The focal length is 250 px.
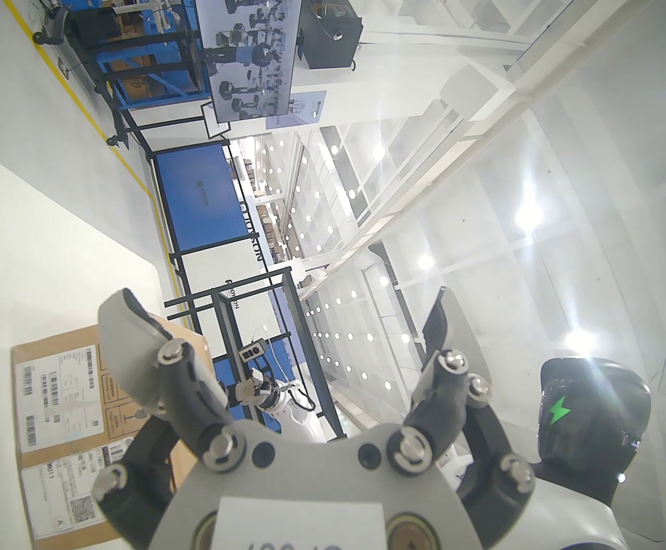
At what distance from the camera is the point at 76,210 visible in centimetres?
152.7

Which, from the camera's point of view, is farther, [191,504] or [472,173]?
[472,173]

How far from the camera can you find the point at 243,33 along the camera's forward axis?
188.4cm

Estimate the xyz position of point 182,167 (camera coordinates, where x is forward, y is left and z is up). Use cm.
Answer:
(323.1, 179.5, 148.0)

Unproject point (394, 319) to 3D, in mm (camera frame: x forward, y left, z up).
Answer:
(5843, -1794, -935)

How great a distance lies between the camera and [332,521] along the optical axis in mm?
47

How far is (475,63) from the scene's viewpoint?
10.354 feet

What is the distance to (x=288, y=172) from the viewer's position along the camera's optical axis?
5.867m

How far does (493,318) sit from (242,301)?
419.2cm

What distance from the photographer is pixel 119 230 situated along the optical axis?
2070 millimetres

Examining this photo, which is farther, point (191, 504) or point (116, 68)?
point (116, 68)

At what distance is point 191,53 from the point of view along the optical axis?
202.4 cm

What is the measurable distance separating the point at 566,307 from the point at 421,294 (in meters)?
2.332

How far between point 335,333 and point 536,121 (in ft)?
19.641

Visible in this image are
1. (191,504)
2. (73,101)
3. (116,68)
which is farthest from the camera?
(116,68)

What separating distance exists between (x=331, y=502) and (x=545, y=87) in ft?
16.903

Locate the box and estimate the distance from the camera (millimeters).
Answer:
(58, 395), 254 millimeters

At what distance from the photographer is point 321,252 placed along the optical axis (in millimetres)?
6518
